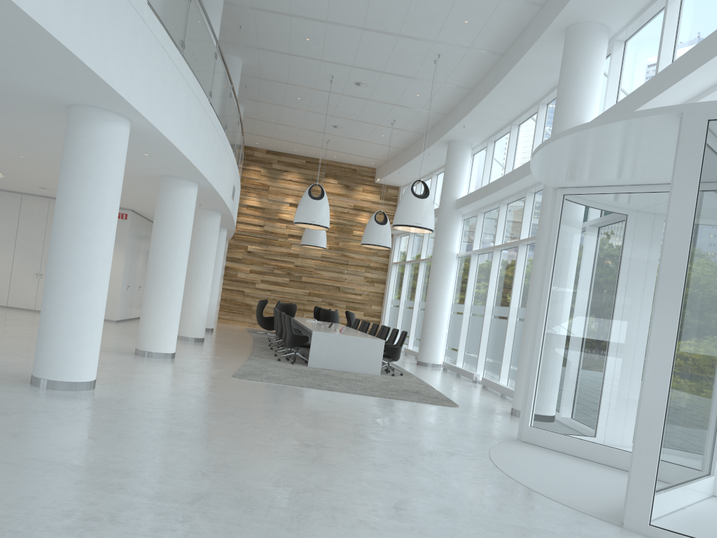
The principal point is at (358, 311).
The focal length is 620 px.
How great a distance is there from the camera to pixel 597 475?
20.6ft

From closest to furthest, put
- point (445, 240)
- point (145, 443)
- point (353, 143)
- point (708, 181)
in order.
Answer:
point (708, 181)
point (145, 443)
point (445, 240)
point (353, 143)

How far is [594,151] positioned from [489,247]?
9002 millimetres

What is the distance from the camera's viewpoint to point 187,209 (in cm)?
1065

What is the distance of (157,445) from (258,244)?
61.6 ft

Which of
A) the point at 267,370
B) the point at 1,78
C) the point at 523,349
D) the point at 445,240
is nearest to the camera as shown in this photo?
the point at 1,78

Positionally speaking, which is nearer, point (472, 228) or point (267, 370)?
point (267, 370)

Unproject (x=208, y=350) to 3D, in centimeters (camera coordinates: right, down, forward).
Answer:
(-314, 81, 1300)

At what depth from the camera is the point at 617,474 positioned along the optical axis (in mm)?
6461

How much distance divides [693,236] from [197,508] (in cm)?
390

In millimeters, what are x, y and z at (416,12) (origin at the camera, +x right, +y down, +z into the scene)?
(1034, -5353, 11118)

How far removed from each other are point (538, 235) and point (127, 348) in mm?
7489

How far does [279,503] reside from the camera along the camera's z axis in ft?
13.5

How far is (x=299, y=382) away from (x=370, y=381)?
6.13 feet

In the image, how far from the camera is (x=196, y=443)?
5.33 metres

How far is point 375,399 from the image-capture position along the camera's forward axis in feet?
30.8

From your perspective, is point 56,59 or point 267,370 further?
point 267,370

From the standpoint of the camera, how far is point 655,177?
21.3ft

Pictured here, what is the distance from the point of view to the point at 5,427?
499 cm

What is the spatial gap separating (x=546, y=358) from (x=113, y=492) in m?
5.28

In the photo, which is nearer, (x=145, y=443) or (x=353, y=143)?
(x=145, y=443)

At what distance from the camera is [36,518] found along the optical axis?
3315 millimetres

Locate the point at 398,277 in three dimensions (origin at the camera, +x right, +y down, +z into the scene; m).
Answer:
(1.50, -1.30, 23.48)
